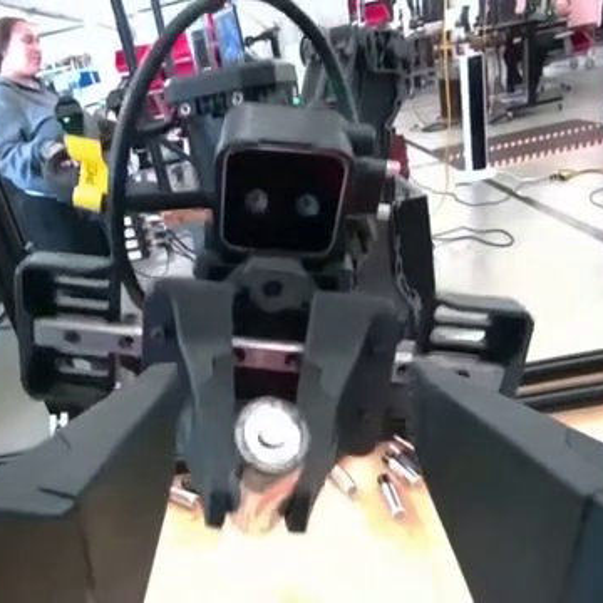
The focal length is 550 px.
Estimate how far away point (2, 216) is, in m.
0.52
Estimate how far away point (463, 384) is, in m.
0.10
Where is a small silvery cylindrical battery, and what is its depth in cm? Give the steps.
Position in the image: (272, 427)
Edges: (242, 464), (301, 465)
Size in pixels = √((301 − 242)² + (465 − 464)²) = 59 px
Physical size ≈ 1.0 cm
Depth = focal length × physical size ÷ size in pixels = 550 × 1.0 ÷ 59 = 9.3 cm
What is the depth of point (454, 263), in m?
3.10
